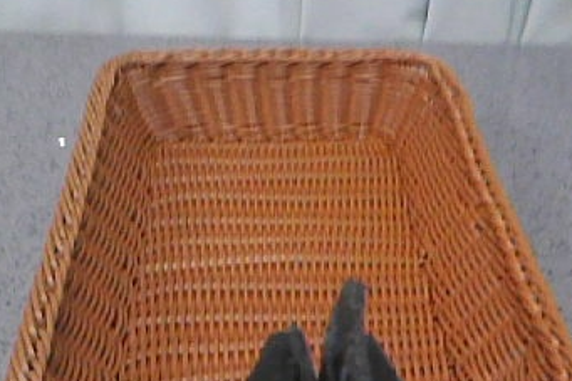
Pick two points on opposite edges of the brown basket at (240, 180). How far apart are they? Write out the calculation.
Physical span: about 24.2 cm
Edges: (38, 278), (526, 239)
Span in pixels = sqrt((526 - 38)^2 + (278 - 239)^2) = 490 px
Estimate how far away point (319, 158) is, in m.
0.576
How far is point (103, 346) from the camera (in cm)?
40.8
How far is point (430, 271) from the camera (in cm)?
47.8
